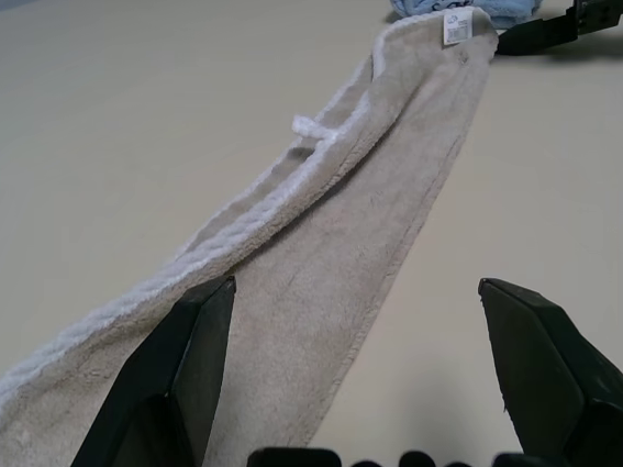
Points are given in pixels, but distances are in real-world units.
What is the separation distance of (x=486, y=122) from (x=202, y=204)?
0.213m

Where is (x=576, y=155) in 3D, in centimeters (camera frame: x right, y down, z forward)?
(17.2, -5.0, 28.0)

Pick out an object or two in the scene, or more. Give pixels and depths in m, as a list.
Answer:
- strip [326, 266]: 0.229 m

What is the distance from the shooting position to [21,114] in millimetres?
435

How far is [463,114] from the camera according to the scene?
1.089ft

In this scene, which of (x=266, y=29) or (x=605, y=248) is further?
(x=266, y=29)

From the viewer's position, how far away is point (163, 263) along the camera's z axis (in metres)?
0.249

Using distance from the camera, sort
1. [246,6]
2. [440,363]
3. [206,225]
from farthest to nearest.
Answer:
[246,6], [206,225], [440,363]

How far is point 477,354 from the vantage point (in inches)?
7.21

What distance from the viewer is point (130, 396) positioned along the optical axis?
0.239 feet

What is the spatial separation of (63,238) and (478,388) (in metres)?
0.256

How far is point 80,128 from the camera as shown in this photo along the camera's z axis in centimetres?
39.6

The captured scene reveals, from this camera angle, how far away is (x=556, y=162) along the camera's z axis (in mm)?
277

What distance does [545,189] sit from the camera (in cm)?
25.8

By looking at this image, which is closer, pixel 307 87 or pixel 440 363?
pixel 440 363

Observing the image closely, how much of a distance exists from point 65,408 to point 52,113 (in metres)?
0.343

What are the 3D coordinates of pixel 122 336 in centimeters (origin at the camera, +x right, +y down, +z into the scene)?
(-9.0, 5.0, 20.5)

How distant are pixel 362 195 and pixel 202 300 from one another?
18.2 cm
